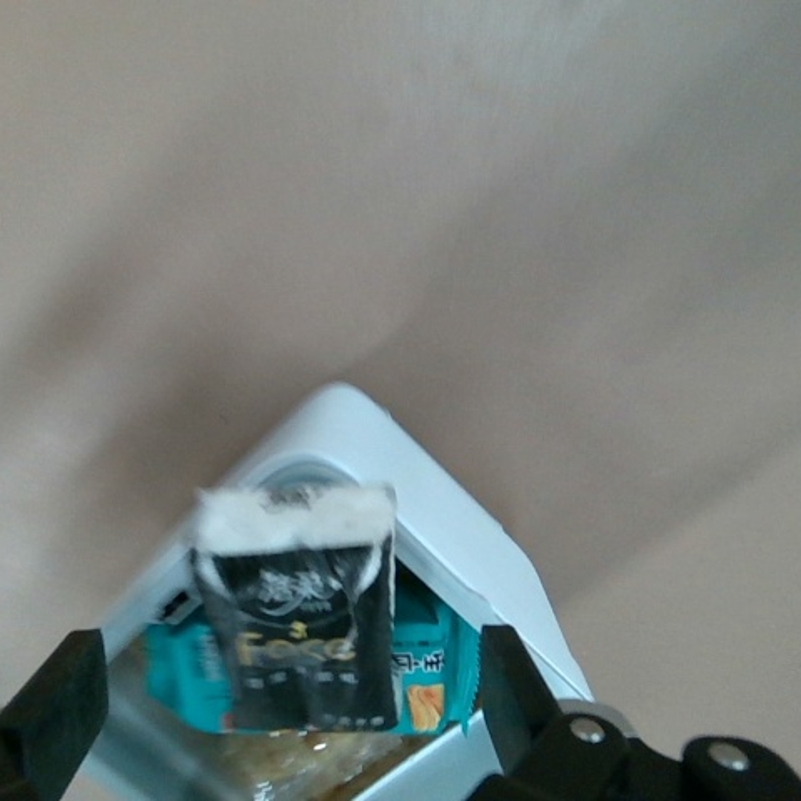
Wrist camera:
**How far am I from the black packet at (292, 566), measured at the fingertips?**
around 2.1 cm

